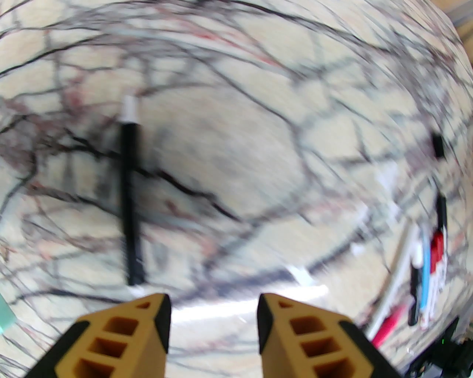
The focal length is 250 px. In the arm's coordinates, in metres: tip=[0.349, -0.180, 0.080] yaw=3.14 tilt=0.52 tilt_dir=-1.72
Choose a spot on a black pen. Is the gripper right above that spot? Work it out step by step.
Black pen: pixel (128, 120)
Spot straight below the gripper: (193, 253)
Error right in the image ≈ -0.044 m
Error up in the image ≈ 0.090 m
Image right, in the arm's axes = (cos(yaw), sin(yaw)) = (cos(3.14), sin(3.14)) = (-1.000, 0.002)
Image up, in the arm's axes = (-sin(yaw), cos(yaw)) = (-0.002, -1.000)
Move = error right × image right + error up × image up = -0.044 × (-1.000, 0.002) + 0.090 × (-0.002, -1.000) = (0.044, -0.090) m
Goal = tip + move = (0.349, -0.180) + (0.044, -0.090) = (0.393, -0.270) m
Length of the move = √(0.044² + (-0.090)²) = 0.100 m
Lined up (within 0.02 m)? 0.100 ≥ 0.02, so no
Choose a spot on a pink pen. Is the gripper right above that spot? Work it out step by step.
Pink pen: pixel (390, 323)
Spot straight below the gripper: (193, 253)
Error right in the image ≈ 0.211 m
Error up in the image ≈ -0.111 m
Image right, in the arm's axes = (cos(yaw), sin(yaw)) = (cos(3.14), sin(3.14)) = (-1.000, 0.002)
Image up, in the arm's axes = (-sin(yaw), cos(yaw)) = (-0.002, -1.000)
Move = error right × image right + error up × image up = 0.211 × (-1.000, 0.002) + (-0.111) × (-0.002, -1.000) = (-0.211, 0.111) m
Goal = tip + move = (0.349, -0.180) + (-0.211, 0.111) = (0.138, -0.069) m
Length of the move = √((-0.211)² + 0.111²) = 0.238 m
Lined up (within 0.02 m)? 0.238 ≥ 0.02, so no
